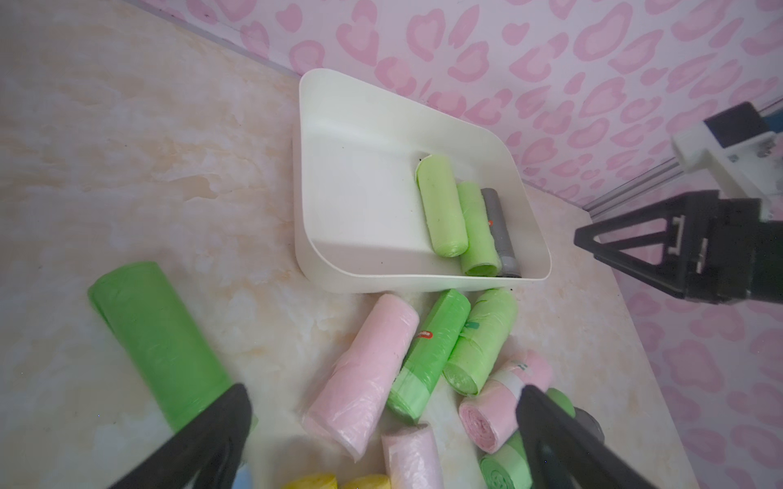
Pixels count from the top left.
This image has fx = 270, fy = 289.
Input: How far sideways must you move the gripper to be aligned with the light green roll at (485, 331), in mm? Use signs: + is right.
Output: 122
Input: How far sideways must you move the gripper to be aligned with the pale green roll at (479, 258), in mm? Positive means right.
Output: 131
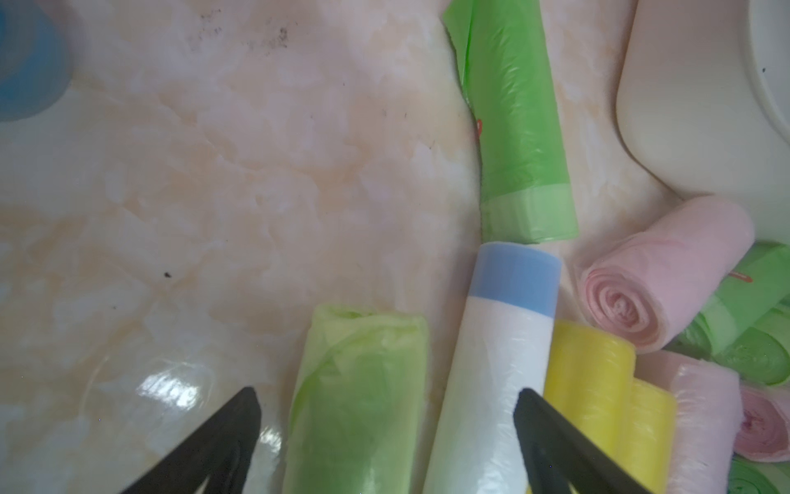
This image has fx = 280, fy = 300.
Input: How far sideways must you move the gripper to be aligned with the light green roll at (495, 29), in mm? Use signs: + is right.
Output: 59
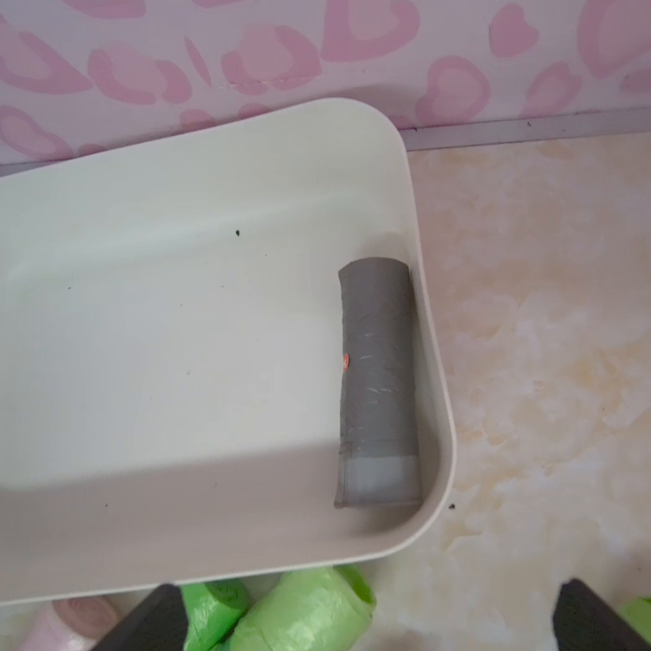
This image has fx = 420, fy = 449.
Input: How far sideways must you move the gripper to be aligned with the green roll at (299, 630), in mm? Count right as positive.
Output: -35
